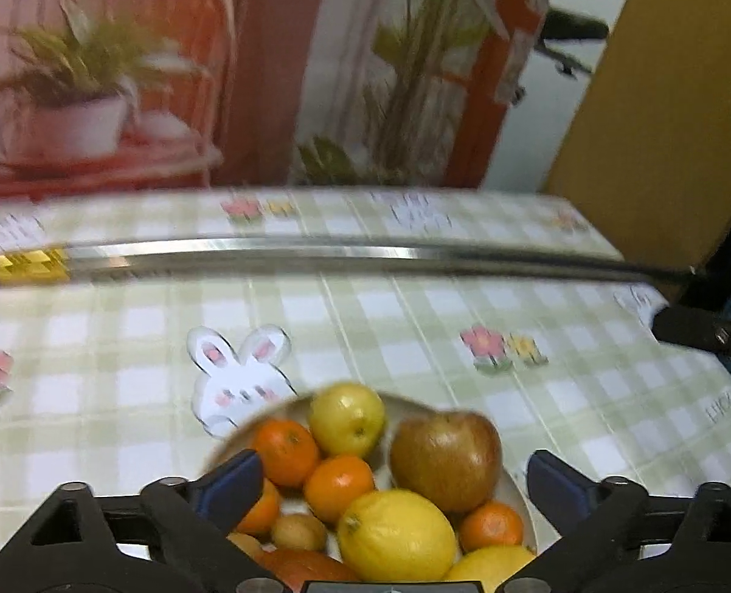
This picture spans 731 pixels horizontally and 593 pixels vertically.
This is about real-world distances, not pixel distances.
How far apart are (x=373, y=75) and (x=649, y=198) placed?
468 millimetres

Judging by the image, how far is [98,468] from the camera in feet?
0.716

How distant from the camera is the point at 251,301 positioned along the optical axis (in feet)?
1.153

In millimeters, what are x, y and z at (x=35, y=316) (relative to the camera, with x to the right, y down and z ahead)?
(-260, 7, 289)

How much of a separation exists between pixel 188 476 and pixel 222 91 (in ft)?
1.728

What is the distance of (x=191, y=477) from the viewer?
231 mm

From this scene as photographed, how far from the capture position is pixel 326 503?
203 mm

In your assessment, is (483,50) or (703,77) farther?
(483,50)

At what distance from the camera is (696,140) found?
0.523 m

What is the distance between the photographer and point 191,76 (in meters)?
0.535

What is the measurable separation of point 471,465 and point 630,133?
62.1 centimetres

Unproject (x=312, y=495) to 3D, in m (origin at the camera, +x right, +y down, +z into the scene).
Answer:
(-0.027, 0.096, 0.207)

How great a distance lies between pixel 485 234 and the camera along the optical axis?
20.52 inches

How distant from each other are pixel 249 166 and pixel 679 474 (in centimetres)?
67.5

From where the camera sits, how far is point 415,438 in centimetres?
22.2

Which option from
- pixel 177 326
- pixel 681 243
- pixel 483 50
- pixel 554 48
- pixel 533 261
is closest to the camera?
pixel 177 326

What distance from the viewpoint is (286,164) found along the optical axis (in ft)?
2.272

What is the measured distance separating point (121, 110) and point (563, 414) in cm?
63.1

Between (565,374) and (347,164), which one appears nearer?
(565,374)

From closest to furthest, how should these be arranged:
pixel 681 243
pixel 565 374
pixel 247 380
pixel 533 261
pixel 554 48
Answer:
pixel 247 380, pixel 565 374, pixel 533 261, pixel 681 243, pixel 554 48

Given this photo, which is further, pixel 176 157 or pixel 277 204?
pixel 176 157

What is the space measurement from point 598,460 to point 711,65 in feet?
1.967

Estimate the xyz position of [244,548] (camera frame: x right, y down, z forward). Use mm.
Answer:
(-58, 114, 182)
